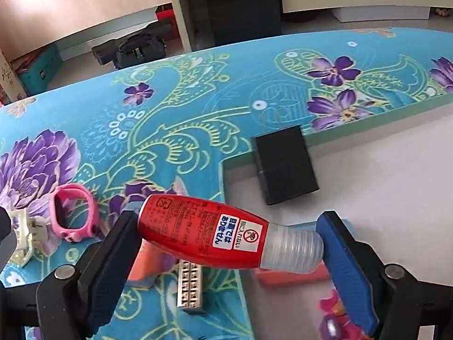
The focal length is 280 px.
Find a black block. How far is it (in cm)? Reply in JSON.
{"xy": [285, 165], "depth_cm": 20.0}
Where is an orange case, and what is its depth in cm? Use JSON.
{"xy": [147, 261], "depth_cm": 18.7}
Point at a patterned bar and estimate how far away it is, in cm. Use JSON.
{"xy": [191, 288], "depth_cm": 16.9}
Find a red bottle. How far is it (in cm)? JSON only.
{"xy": [209, 231], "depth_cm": 10.3}
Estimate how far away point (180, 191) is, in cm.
24.9
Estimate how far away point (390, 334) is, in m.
0.045
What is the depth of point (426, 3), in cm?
116.8
